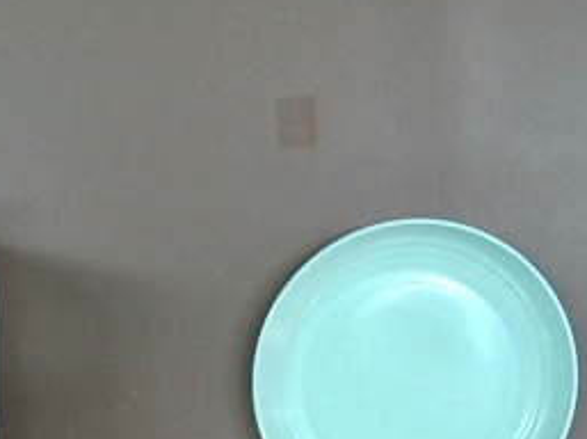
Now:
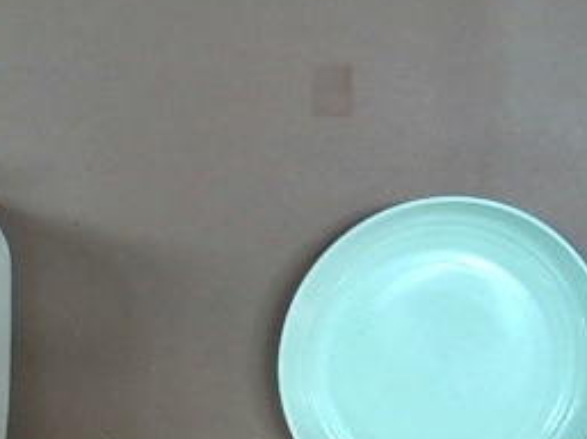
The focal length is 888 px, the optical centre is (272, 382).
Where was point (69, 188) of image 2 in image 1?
[49, 222]
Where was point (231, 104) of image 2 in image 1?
[201, 138]
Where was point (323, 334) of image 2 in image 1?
[295, 355]
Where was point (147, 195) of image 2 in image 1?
[123, 227]
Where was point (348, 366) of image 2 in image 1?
[321, 385]
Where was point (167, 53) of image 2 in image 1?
[139, 92]
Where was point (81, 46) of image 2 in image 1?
[56, 88]
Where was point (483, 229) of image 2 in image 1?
[445, 250]
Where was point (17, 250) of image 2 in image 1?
out of view
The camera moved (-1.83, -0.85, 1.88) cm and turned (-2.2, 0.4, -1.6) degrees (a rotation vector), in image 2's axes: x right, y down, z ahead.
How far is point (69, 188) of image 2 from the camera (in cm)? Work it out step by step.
Match in image 1: (49, 222)
Lens distortion: small
With the camera's turn undone = (49, 222) rotated by (2.2, -0.4, 1.6) degrees = (46, 180)
Parallax in x = 46 - 69 = -23 px
Pixels from centre = 46 - 272 = -226 px
Depth = (focal length * move right - pixels from centre * move ahead) / parallax = (888 * (-1.83) - (-226) * 1.88) / (-23) = (-1625.04 - (-424.88)) / (-23) = -1200.16 / (-23) = 52.2 cm
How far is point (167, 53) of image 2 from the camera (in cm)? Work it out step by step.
Match in image 1: (139, 92)
Lens distortion: small
With the camera's turn undone = (139, 92) rotated by (2.2, -0.4, 1.6) degrees = (140, 50)
Parallax in x = 140 - 167 = -27 px
Pixels from centre = 140 - 272 = -132 px
Depth = (focal length * move right - pixels from centre * move ahead) / parallax = (888 * (-1.83) - (-132) * 1.88) / (-27) = (-1625.04 - (-248.16)) / (-27) = -1376.88 / (-27) = 51.0 cm
